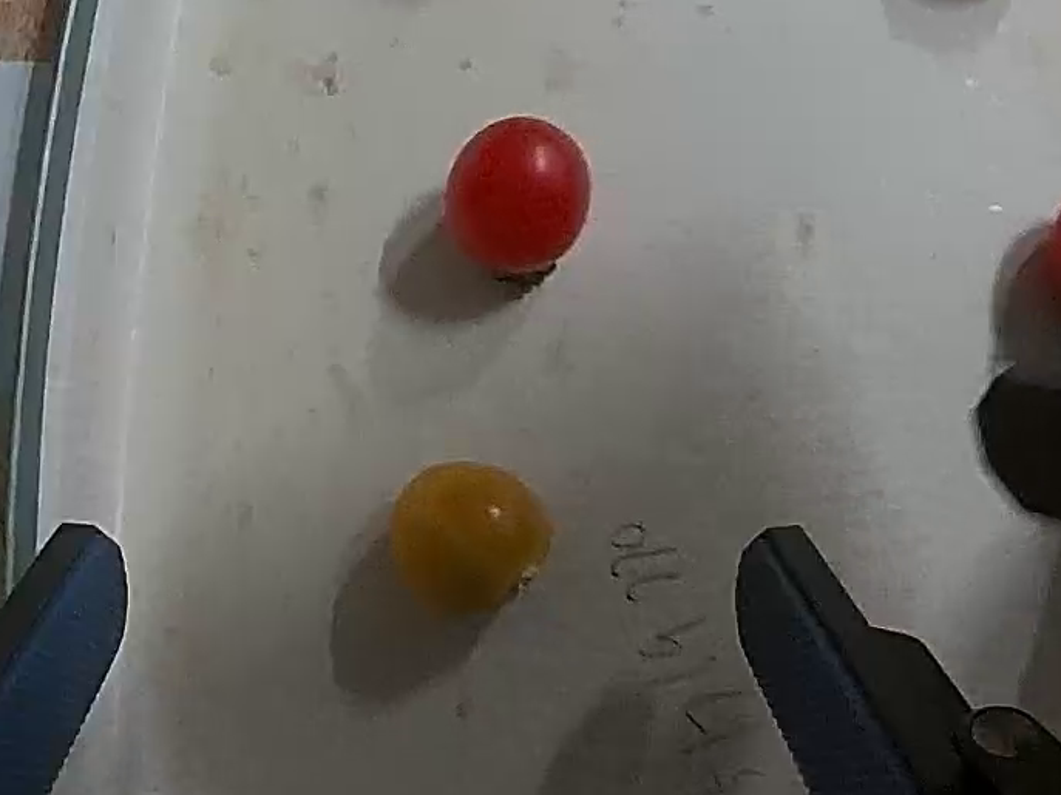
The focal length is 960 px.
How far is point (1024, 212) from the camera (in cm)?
14.4
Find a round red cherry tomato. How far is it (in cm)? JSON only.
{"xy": [518, 190], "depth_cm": 13.3}
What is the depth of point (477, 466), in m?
0.134
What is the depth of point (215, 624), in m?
0.146
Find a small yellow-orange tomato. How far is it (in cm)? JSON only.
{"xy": [471, 534], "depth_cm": 12.7}
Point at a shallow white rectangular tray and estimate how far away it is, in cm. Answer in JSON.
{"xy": [729, 155], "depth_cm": 15.1}
